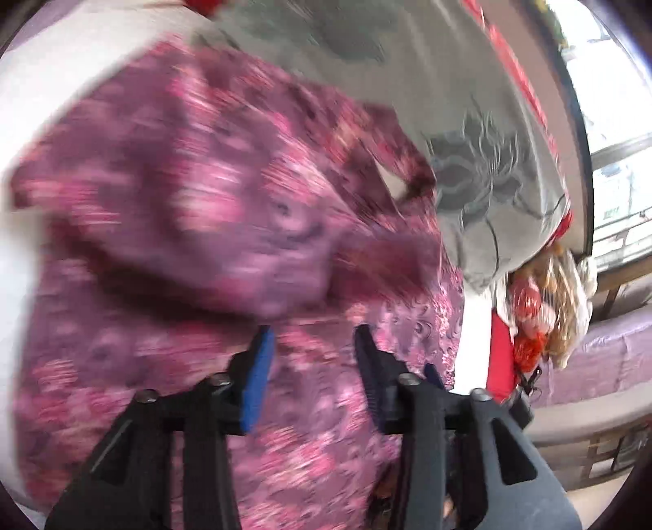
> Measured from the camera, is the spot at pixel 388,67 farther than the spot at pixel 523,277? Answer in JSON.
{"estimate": false}
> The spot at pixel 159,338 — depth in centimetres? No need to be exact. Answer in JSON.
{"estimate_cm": 12}
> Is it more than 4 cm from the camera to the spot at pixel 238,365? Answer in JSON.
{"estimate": true}
